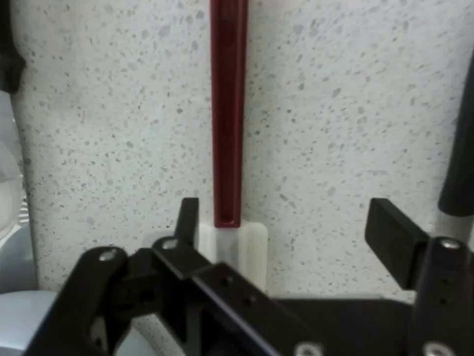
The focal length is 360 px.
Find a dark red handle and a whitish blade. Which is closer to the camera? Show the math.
Dark red handle: pixel (228, 113), depth ≈ 18.7 cm
Whitish blade: pixel (257, 252), depth ≈ 22.8 cm
Comparison: 18.7 < 22.8
Answer: dark red handle
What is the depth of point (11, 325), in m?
0.19
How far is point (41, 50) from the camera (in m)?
0.19
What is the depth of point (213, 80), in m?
0.18
